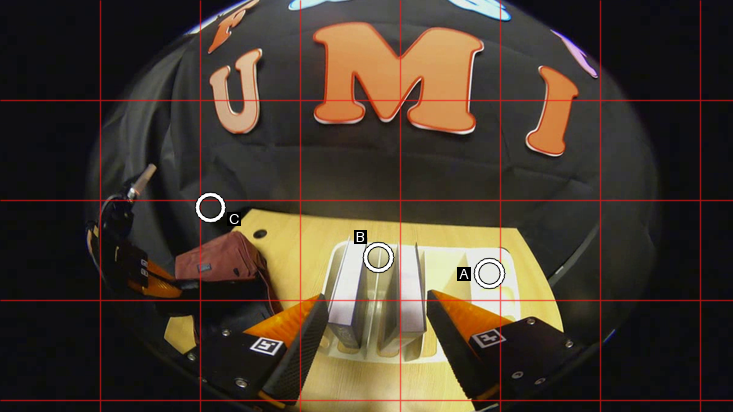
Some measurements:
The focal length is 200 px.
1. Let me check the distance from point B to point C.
roughly 709 mm
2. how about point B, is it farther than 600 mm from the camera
no
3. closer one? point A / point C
point A
